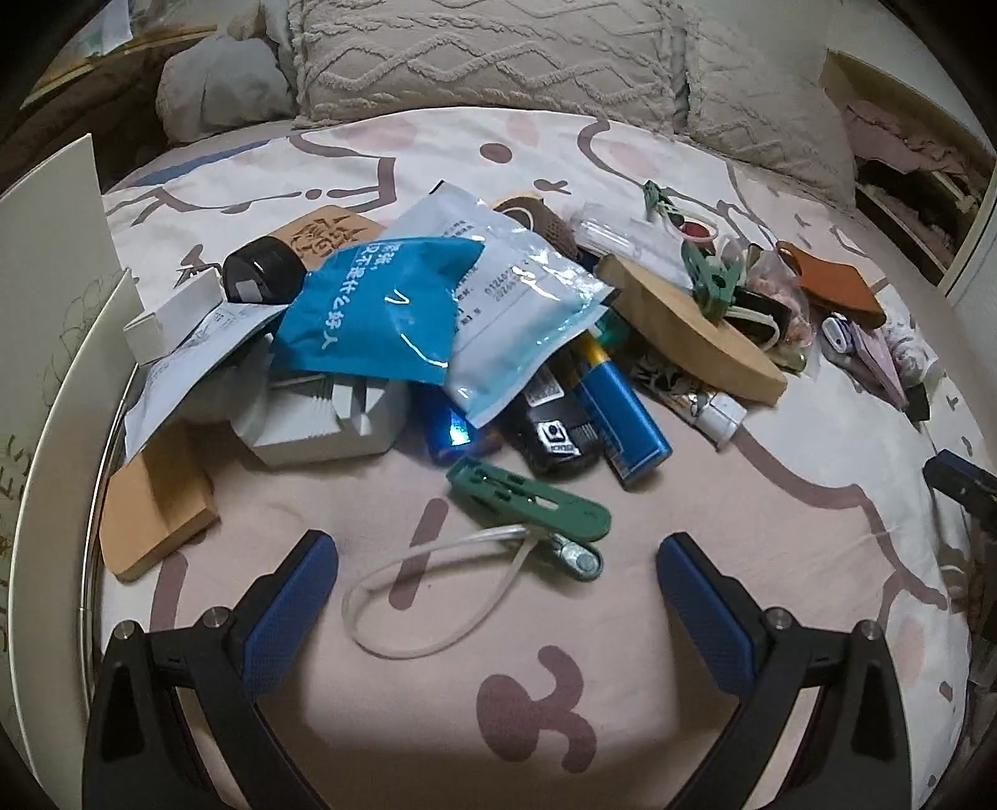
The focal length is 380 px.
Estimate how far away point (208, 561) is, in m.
0.087
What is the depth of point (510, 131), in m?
0.249
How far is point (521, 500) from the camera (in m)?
0.101
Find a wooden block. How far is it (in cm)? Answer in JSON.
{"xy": [715, 352], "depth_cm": 11.4}
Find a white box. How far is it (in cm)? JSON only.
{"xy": [185, 304], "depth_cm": 11.4}
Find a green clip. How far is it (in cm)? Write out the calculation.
Position in the image: (517, 499)
Edges: (446, 476), (607, 531)
Span in pixels = sqrt((607 - 446)^2 + (531 - 476)^2) = 170 px
True span ≈ 4.7 cm
Distance = focal length * true span / span in pixels = 380 * 4.7 / 170 = 10.5 cm
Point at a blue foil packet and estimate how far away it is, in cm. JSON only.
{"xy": [379, 310], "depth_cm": 10.7}
